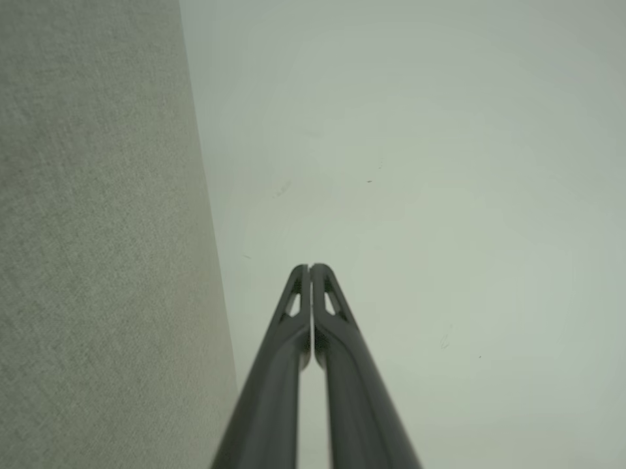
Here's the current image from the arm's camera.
the spot at pixel <231, 264> or the spot at pixel <409, 179> nearer camera: The spot at pixel <409, 179>
lens-to-spot at pixel <353, 49> distance: 480 millimeters
line length the spot at pixel <610, 292> to the spot at pixel <231, 264>: 784 millimeters
the spot at pixel <458, 412> depth value: 790 millimeters
depth to the spot at pixel <430, 42>: 475 millimeters
